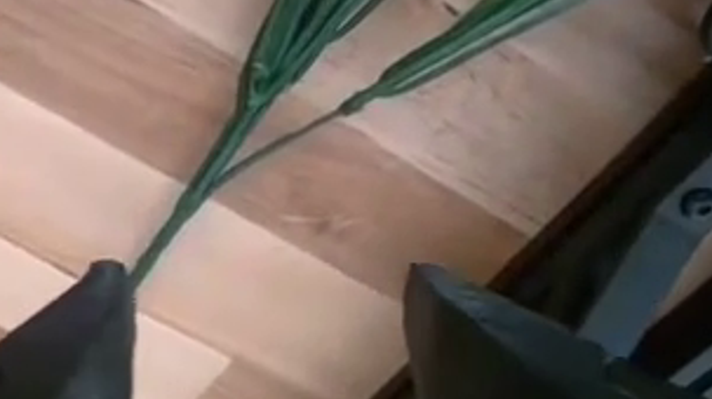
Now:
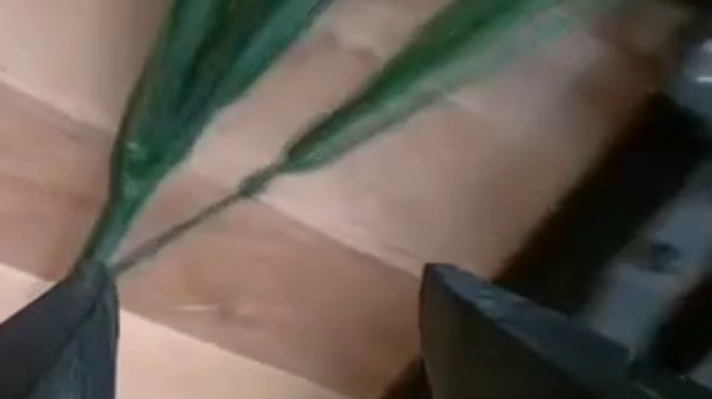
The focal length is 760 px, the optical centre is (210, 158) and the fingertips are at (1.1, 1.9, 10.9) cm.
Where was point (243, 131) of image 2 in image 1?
[348, 67]
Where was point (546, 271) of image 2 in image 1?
[600, 212]
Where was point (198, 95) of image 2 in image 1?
[315, 30]
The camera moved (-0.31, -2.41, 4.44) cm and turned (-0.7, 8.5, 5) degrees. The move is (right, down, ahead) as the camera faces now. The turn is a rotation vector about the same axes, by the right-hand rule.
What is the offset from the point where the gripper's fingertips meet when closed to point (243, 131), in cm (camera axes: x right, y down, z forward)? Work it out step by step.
In image 1: (348, 67)
Lens distortion: small
Corrected for the turn = (348, 67) rotated by (0.7, -8.5, -5) degrees = (225, 52)
Disparity in y = 52 - 131 = -79 px
Pixels from centre = 52 - 158 = -106 px
Depth = (focal length * move down - pixels from centre * move ahead) / disparity = (760 * (-2.41) - (-106) * 4.44) / (-79) = (-1831.6 - (-470.64)) / (-79) = -1360.96 / (-79) = 17.2 cm
Right of the camera = (x - centre x) * depth / focal length = (243 - 210) * 17.2 / 760 = 0.7 cm
Down from the camera = (y - centre y) * depth / focal length = (131 - 158) * 17.2 / 760 = -0.6 cm
Offset = (right, down, depth) - fingertips = (0.7, -0.6, 17.2) - (1.1, 1.9, 10.9) = (-0.4, -2.5, 6.3) cm
If I closed now, would that point be between the fingertips? no
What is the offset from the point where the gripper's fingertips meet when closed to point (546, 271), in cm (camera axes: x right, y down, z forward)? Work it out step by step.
In image 1: (600, 212)
Lens distortion: small
Corrected for the turn = (600, 212) rotated by (0.7, -8.5, -5) degrees = (469, 172)
Disparity in y = 172 - 271 = -99 px
Pixels from centre = 172 - 158 = 14 px
Depth = (focal length * move down - pixels from centre * move ahead) / disparity = (760 * (-2.41) - 14 * 4.44) / (-99) = (-1831.6 - 62.16) / (-99) = -1893.76 / (-99) = 19.1 cm
Right of the camera = (x - centre x) * depth / focal length = (546 - 210) * 19.1 / 760 = 8.4 cm
Down from the camera = (y - centre y) * depth / focal length = (271 - 158) * 19.1 / 760 = 2.8 cm
Offset = (right, down, depth) - fingertips = (8.4, 2.8, 19.1) - (1.1, 1.9, 10.9) = (7.3, 0.9, 8.2) cm
If I closed now, would that point be between the fingertips? no
